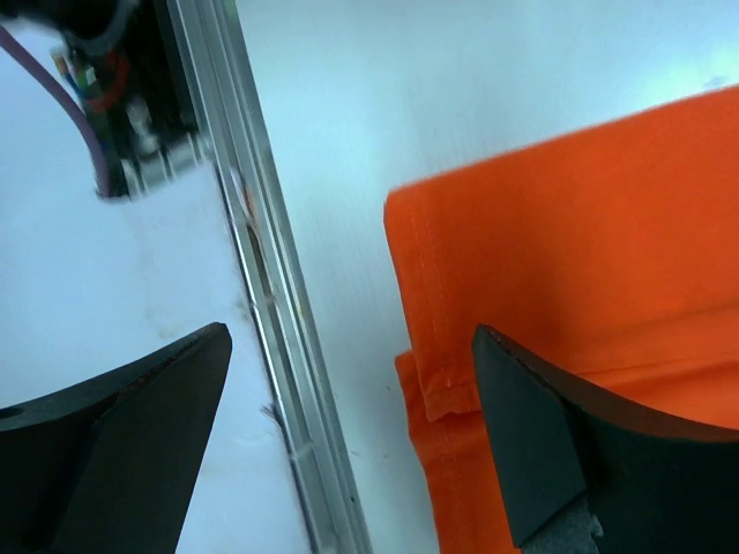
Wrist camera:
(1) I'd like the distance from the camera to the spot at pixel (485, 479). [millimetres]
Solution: ~211mm.
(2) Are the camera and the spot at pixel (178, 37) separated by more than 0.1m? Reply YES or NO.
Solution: YES.
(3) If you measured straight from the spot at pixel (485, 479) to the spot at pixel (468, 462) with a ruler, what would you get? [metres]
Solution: ~0.011m.
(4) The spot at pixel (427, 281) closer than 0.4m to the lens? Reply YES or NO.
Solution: YES.
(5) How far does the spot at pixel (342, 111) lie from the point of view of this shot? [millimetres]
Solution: ~235mm.
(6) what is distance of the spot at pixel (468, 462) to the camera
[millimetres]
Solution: ~212mm.
